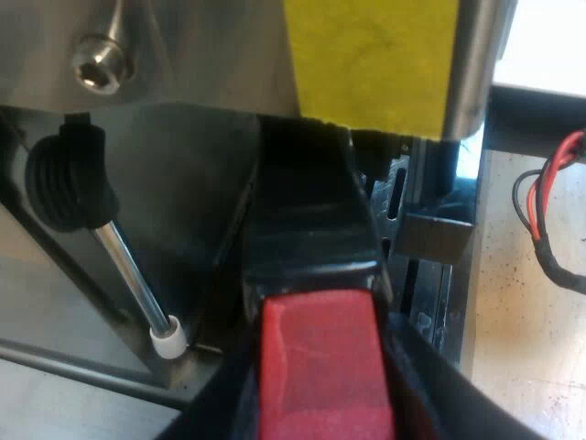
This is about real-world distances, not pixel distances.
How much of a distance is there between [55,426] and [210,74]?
215 mm

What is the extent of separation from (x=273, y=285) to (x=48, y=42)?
6.2 centimetres

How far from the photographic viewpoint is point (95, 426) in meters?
0.25

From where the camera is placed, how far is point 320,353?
100 millimetres

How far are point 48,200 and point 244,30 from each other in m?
0.09

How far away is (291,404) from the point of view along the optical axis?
0.09 m

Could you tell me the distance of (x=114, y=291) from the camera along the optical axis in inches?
8.23

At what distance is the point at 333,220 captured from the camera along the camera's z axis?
118 mm

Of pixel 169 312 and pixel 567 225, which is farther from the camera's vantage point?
pixel 567 225

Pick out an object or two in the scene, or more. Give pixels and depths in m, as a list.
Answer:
- black ribbed grip [69, 179]: 0.153 m
- speckled tabletop [522, 302]: 0.322 m
- bolt [99, 63]: 0.099 m

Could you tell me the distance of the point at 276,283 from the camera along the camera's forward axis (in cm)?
10.8

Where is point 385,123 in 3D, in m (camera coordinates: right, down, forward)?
(0.014, -0.019, 0.095)

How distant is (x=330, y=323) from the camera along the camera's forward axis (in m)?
0.10

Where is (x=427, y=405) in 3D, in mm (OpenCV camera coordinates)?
(18, 25, 80)

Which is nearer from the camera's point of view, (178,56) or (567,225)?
(178,56)

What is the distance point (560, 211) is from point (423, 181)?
0.758ft

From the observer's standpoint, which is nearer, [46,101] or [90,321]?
[46,101]

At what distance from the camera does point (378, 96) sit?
0.298 feet
